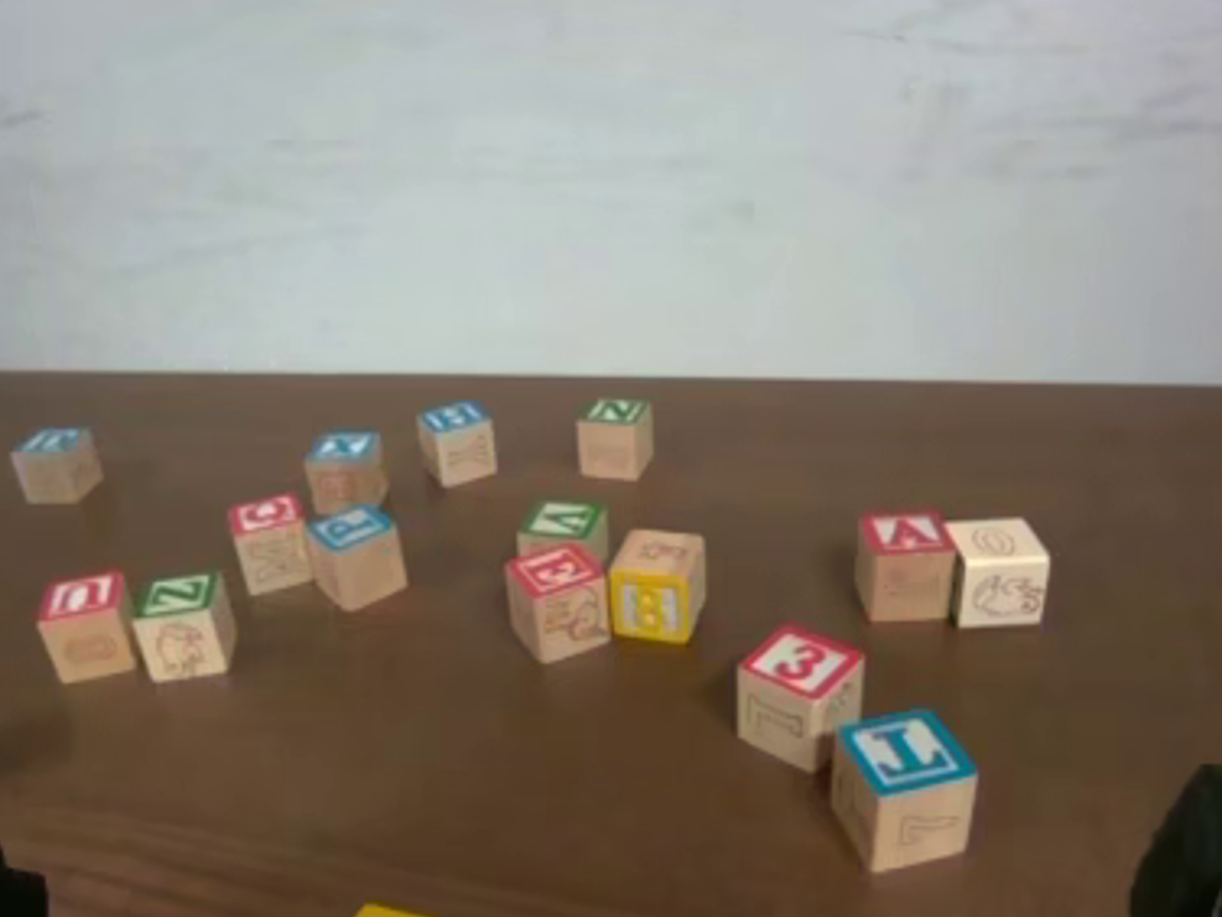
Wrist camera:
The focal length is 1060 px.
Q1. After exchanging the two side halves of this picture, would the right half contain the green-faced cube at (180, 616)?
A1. Yes.

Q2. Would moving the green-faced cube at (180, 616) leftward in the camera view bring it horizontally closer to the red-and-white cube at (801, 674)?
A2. No.

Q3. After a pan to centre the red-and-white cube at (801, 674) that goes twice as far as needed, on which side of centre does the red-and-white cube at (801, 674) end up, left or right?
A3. Left.

